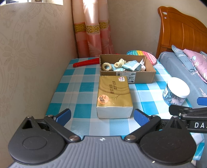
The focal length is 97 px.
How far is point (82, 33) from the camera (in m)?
0.583
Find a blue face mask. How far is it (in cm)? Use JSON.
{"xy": [130, 65], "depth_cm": 34.4}
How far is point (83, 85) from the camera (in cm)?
38.6
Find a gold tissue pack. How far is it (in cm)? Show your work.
Position in the image: (114, 95)
Opposite edges: (97, 97), (131, 97)
Span in the image = 131 - 97 = 34 px
Real span ~ 9.1 cm
Distance from the camera = focal length * real span / span in the image = 97 * 9.1 / 34 = 26.0 cm
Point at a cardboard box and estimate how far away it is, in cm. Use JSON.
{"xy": [142, 76], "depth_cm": 34.9}
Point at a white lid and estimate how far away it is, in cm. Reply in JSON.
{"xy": [176, 91], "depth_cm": 24.4}
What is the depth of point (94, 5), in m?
0.396
